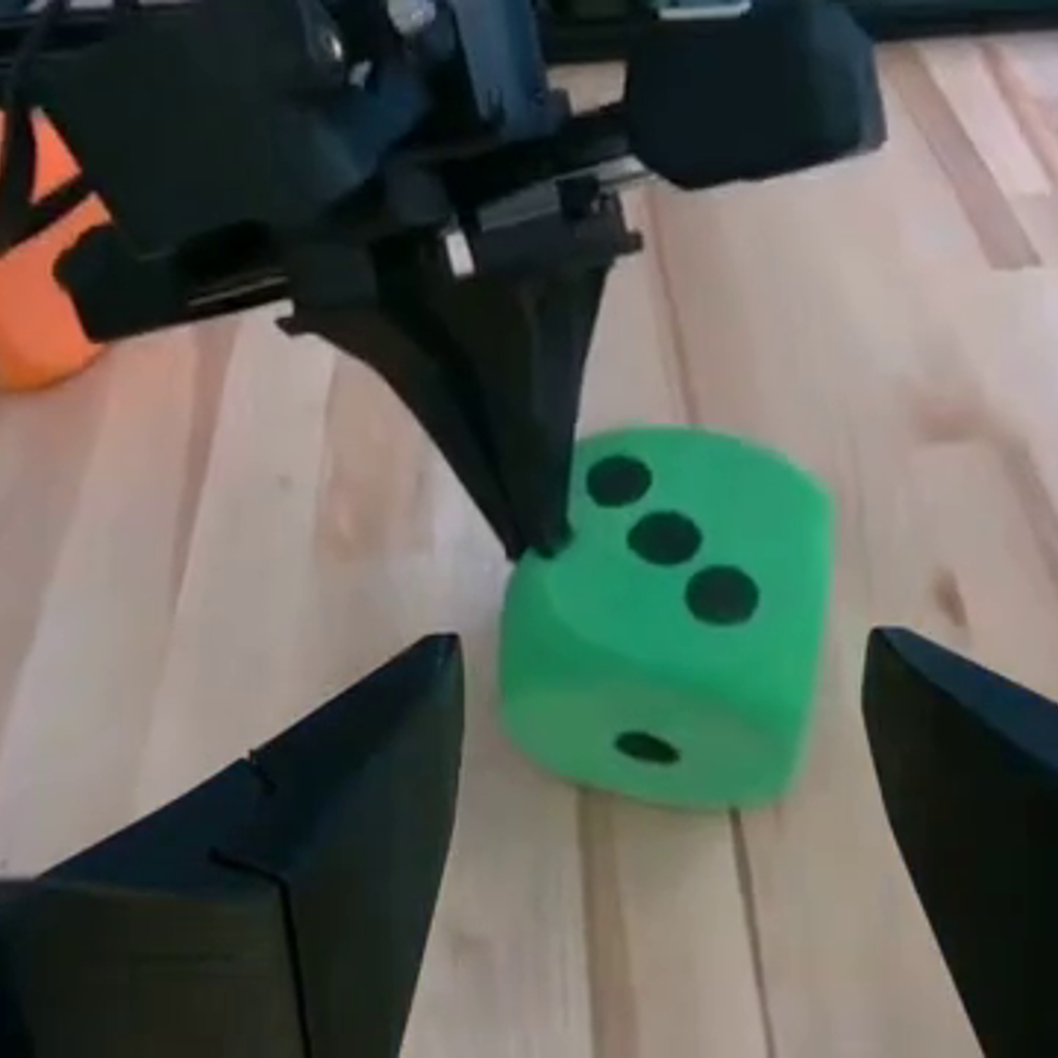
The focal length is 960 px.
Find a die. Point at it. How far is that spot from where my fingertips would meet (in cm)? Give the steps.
Where the fingertips would meet: pixel (687, 691), depth ~ 10.9 cm
Die: pixel (665, 621), depth ~ 22.3 cm
Forward = object depth - fingertip depth = 22.3 - 10.9 = 11.4 cm
Right of the fingertips ~ 0.6 cm
Down from the fingertips ~ 0.3 cm
Straight-line distance = sqrt(forward**2 + right**2 + down**2) = sqrt(11.4**2 + 0.6**2 + 0.3**2) = 11.4 cm
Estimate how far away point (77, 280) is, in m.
0.227
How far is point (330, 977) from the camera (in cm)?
6.7
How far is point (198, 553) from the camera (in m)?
0.338
